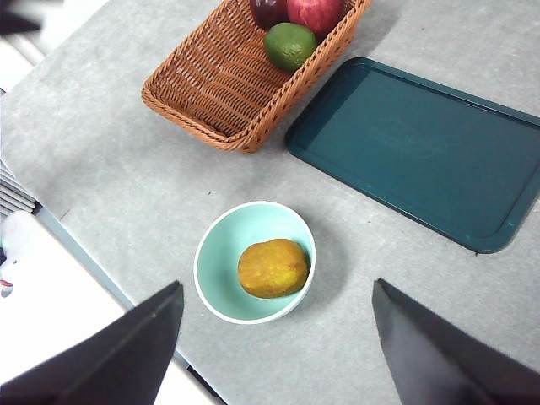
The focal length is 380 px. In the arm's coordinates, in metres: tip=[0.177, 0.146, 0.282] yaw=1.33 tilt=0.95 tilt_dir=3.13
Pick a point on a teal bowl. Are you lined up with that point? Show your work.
Teal bowl: at (220, 263)
Where the gripper would land if it went straight down: (363, 381)
Error right in the image ≈ -0.129 m
Error up in the image ≈ 0.109 m
Image right, in the arm's axes = (cos(yaw), sin(yaw)) = (cos(1.33), sin(1.33)) = (0.238, 0.971)
Image up, in the arm's axes = (-sin(yaw), cos(yaw)) = (-0.971, 0.238)
Move = error right * image right + error up * image up = -0.129 * (0.238, 0.971) + 0.109 * (-0.971, 0.238) = (-0.137, -0.099) m
New position = tip + move = (0.177, 0.146) + (-0.137, -0.099) = (0.040, 0.047) m
Distance to move = sqrt((-0.137)^2 + (-0.099)^2) = 0.169 m
Lined up (within 0.02 m)? 0.169 >= 0.02, so no
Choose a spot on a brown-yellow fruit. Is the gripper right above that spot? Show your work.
Brown-yellow fruit: at (273, 268)
Where the gripper would land if it went straight down: (363, 381)
Error right in the image ≈ -0.068 m
Error up in the image ≈ 0.093 m
Image right, in the arm's axes = (cos(yaw), sin(yaw)) = (cos(1.33), sin(1.33)) = (0.238, 0.971)
Image up, in the arm's axes = (-sin(yaw), cos(yaw)) = (-0.971, 0.238)
Move = error right * image right + error up * image up = -0.068 * (0.238, 0.971) + 0.093 * (-0.971, 0.238) = (-0.106, -0.044) m
New position = tip + move = (0.177, 0.146) + (-0.106, -0.044) = (0.071, 0.102) m
Distance to move = sqrt((-0.106)^2 + (-0.044)^2) = 0.115 m
Lined up (within 0.02 m)? 0.115 >= 0.02, so no
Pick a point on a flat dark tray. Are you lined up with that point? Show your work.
Flat dark tray: at (422, 151)
Where the gripper would land if it went straight down: (363, 381)
Error right in the image ≈ 0.091 m
Error up in the image ≈ 0.225 m
Image right, in the arm's axes = (cos(yaw), sin(yaw)) = (cos(1.33), sin(1.33)) = (0.238, 0.971)
Image up, in the arm's axes = (-sin(yaw), cos(yaw)) = (-0.971, 0.238)
Move = error right * image right + error up * image up = 0.091 * (0.238, 0.971) + 0.225 * (-0.971, 0.238) = (-0.197, 0.142) m
New position = tip + move = (0.177, 0.146) + (-0.197, 0.142) = (-0.020, 0.288) m
Distance to move = sqrt((-0.197)^2 + 0.142^2) = 0.243 m
Lined up (within 0.02 m)? 0.243 >= 0.02, so no
